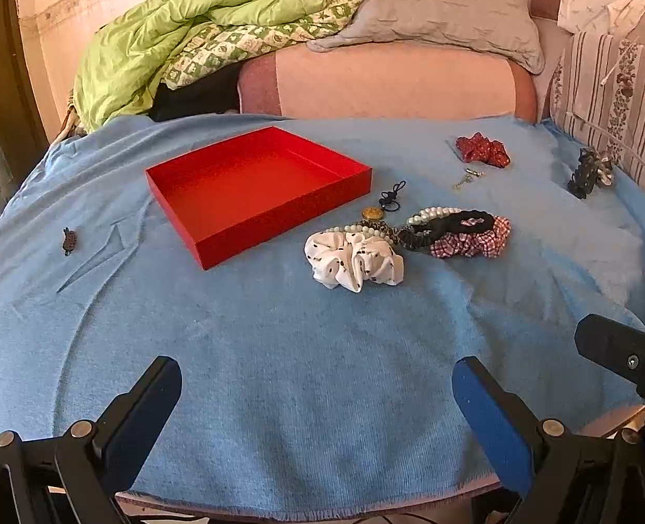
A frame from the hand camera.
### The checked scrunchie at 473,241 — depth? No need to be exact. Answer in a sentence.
It's 29 centimeters away.

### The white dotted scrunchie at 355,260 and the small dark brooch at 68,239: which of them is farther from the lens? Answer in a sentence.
The small dark brooch is the more distant one.

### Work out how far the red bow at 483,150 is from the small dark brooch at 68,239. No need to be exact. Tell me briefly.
Roughly 65 centimeters in a straight line.

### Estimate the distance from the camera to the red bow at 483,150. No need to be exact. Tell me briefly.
46 centimeters, roughly.

